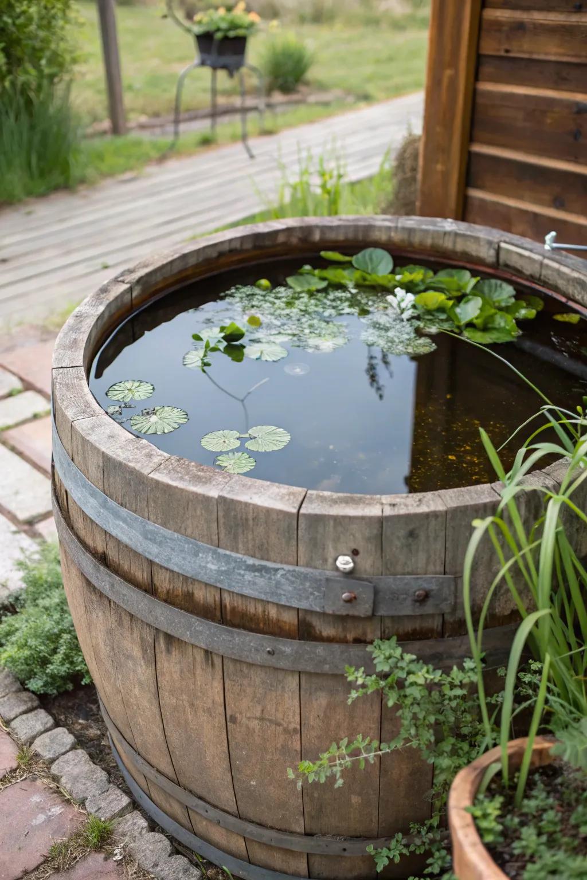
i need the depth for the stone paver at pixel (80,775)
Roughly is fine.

~2.1 m

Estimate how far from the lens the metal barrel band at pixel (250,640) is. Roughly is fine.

~1.7 m

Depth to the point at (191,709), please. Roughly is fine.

~1.8 m

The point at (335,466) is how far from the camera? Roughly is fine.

~2.0 m

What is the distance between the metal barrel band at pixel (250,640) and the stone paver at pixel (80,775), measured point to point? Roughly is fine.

~0.6 m

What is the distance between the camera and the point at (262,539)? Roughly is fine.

~1.7 m

